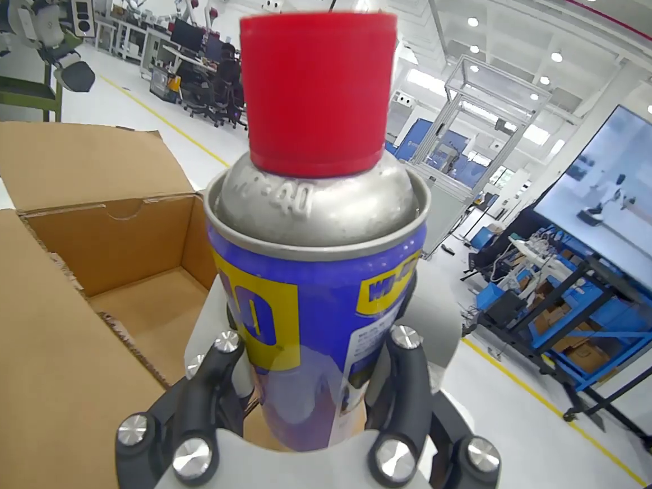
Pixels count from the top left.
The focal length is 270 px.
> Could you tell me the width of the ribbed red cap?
3.3 centimeters
